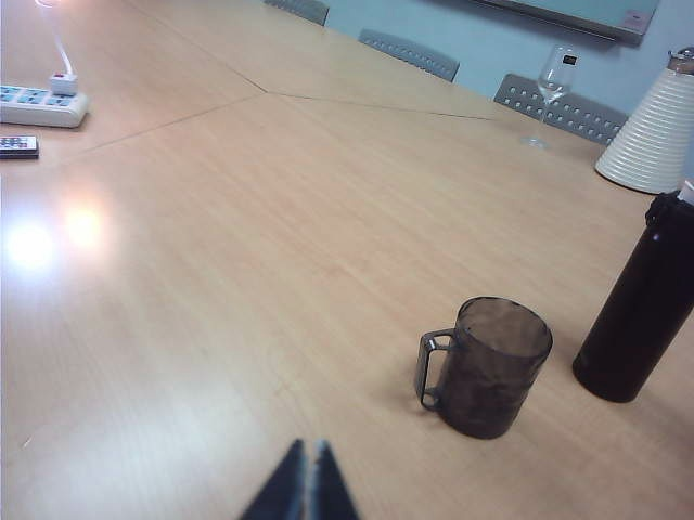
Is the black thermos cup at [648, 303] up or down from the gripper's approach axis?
Shift down.
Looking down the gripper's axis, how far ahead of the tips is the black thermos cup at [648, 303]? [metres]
That'd be 0.224 metres.
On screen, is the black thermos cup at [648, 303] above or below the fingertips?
In the 2D image, the black thermos cup at [648, 303] is above the fingertips.
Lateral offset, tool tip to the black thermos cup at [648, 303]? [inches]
Should be 10.5 inches to the right.
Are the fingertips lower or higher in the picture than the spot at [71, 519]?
The fingertips are higher in the picture.
